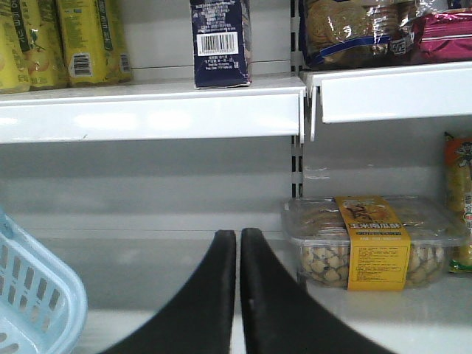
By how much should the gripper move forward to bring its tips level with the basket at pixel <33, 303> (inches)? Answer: 7.9
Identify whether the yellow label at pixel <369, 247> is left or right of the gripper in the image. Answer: right
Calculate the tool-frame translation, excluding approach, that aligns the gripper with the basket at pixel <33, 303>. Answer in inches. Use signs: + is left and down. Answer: (8.0, 7.7)
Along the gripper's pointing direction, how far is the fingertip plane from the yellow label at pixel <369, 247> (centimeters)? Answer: 29.7
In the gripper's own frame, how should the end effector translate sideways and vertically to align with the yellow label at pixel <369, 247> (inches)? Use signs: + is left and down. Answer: (-6.9, 7.7)
